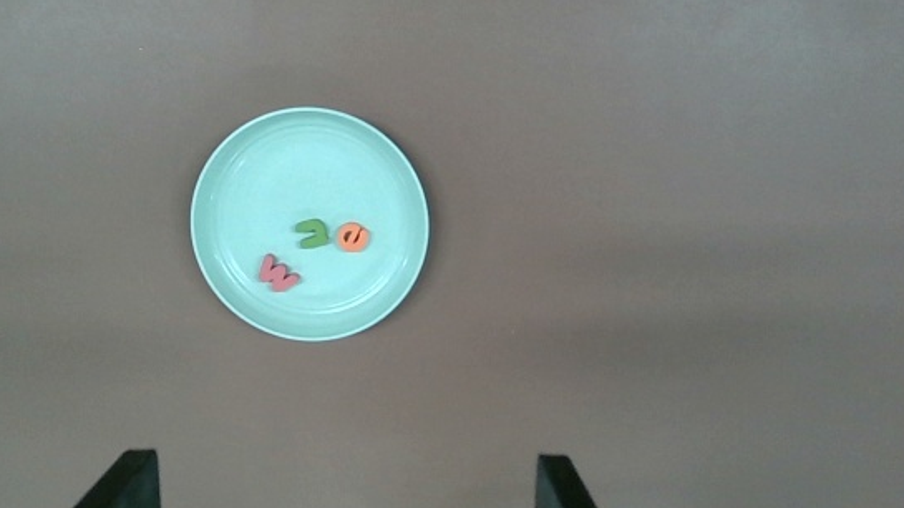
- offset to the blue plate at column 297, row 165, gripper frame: 6.8 cm left / 7.4 cm up / 38.9 cm forward
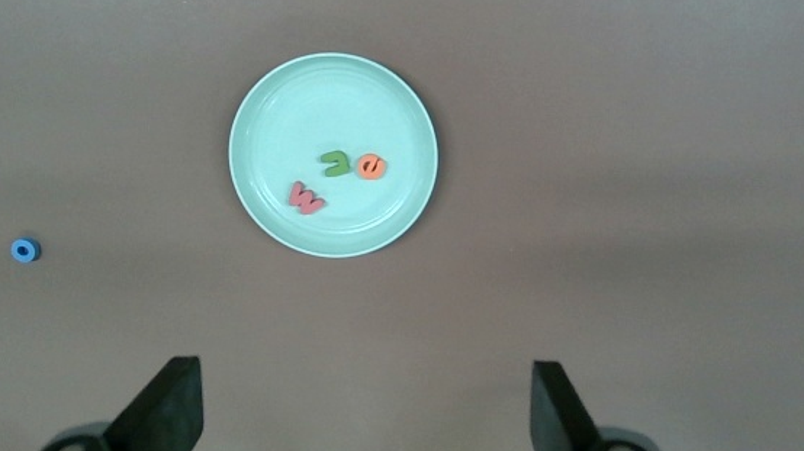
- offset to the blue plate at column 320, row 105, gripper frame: 7.0 cm left / 7.7 cm up / 38.8 cm forward
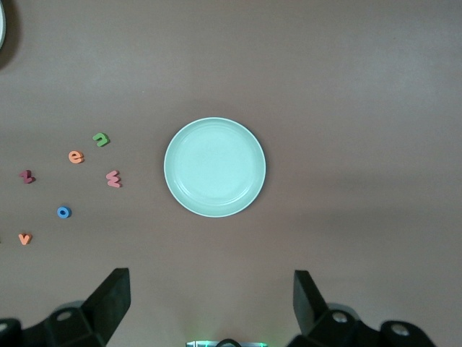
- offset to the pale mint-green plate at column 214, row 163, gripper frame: 2.3 cm left / 3.6 cm up / 40.4 cm forward
